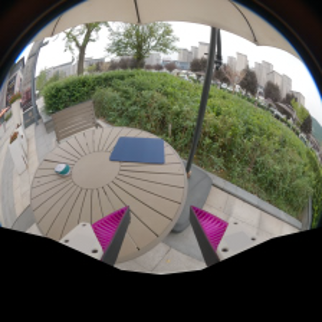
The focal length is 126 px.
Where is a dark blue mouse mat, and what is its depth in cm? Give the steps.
Pixel: (138, 150)
Endpoints: (114, 148), (163, 151)
Size in the image = √((163 − 114)² + (151 − 148)²) = 49 px
Actual size ≈ 24.3 cm
Depth = focal length × actual size / size in the image = 126 × 24.3 / 49 = 62.5 cm
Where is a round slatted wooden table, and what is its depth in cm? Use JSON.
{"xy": [101, 187], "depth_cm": 41.8}
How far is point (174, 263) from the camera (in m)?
0.734
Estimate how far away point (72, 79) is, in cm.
204.6
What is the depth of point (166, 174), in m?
0.502
